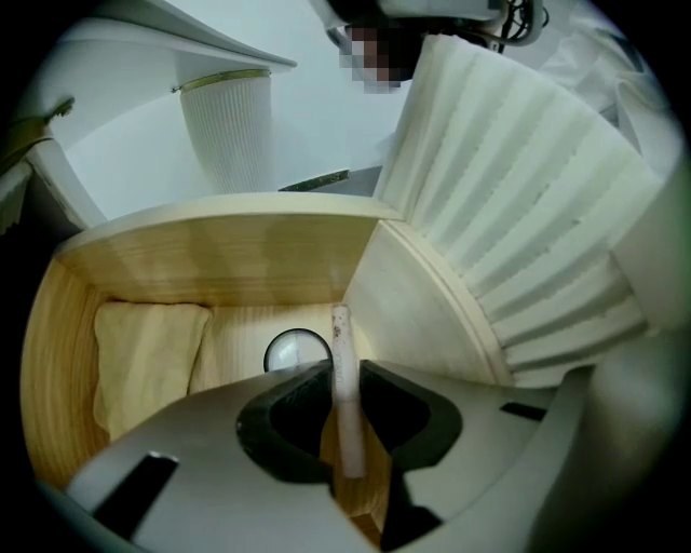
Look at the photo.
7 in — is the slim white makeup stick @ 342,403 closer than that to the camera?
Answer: Yes
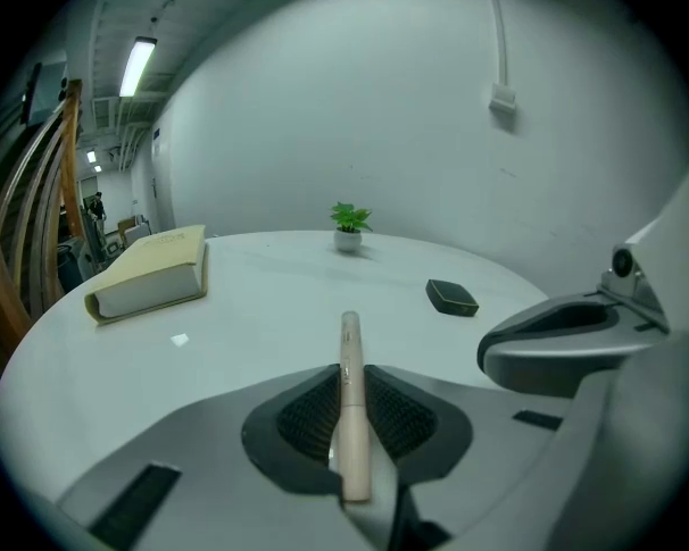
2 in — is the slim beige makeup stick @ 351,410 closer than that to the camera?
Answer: No
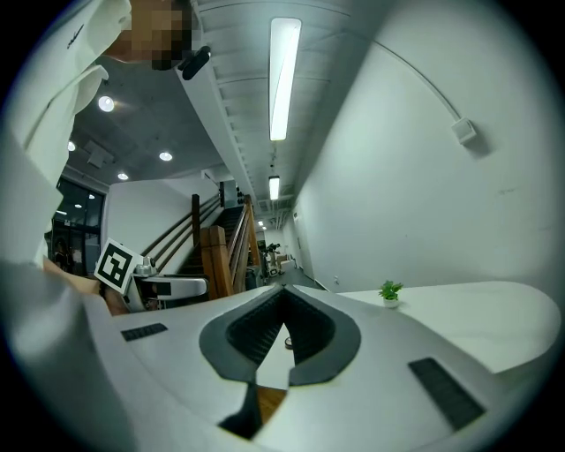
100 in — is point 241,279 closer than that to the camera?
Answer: Yes
